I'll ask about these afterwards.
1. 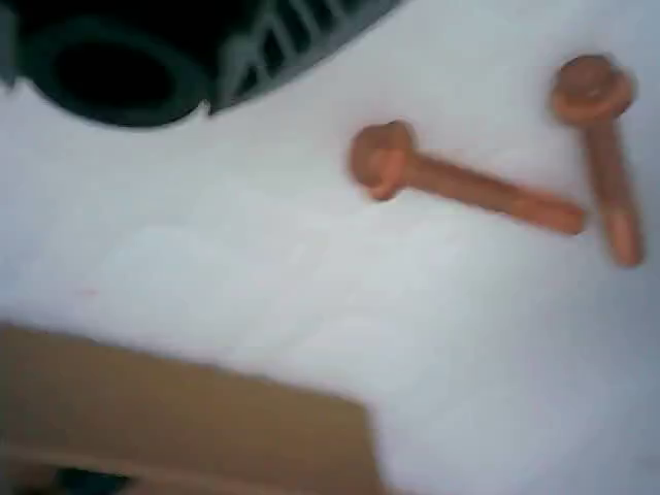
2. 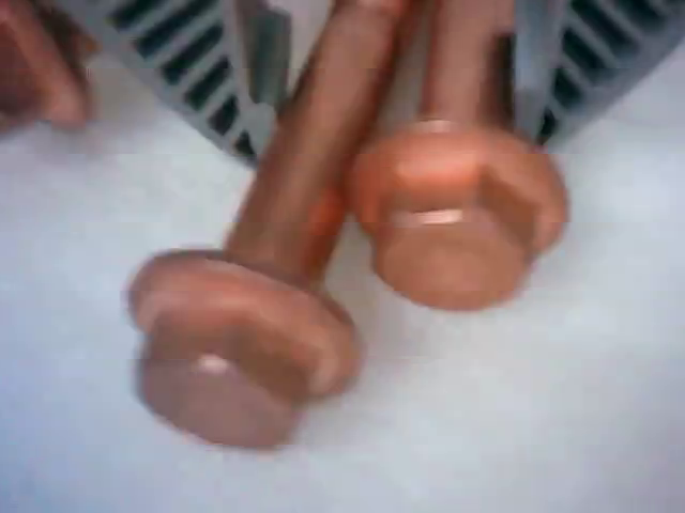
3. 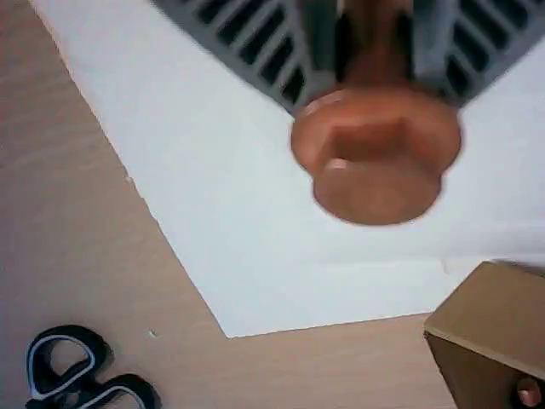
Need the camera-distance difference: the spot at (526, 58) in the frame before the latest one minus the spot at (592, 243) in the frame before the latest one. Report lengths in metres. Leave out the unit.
-0.029
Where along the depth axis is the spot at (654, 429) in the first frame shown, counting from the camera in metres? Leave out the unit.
0.196
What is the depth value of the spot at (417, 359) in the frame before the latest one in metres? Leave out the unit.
0.130
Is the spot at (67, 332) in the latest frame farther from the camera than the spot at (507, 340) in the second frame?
Yes.
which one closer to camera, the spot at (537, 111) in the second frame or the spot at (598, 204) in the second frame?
spot at (537, 111) in the second frame
